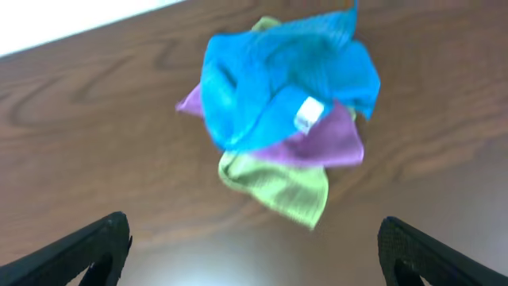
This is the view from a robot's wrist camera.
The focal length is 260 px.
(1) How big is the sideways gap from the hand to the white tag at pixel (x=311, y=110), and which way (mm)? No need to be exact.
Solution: Right 67 millimetres.
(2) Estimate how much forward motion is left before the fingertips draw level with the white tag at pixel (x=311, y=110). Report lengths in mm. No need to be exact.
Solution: 210 millimetres.
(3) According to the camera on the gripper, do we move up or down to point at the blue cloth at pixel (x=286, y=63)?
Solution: Up.
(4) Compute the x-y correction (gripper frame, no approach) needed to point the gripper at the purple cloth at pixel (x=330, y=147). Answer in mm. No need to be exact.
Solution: Right 93 millimetres, down 62 millimetres.
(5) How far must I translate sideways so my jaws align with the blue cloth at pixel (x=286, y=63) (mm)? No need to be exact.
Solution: Right 40 millimetres.
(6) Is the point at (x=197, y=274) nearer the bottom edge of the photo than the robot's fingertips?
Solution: Yes.
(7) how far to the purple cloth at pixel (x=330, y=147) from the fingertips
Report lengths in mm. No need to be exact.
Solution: 234 millimetres.
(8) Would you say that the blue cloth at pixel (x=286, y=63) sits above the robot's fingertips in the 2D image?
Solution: Yes.
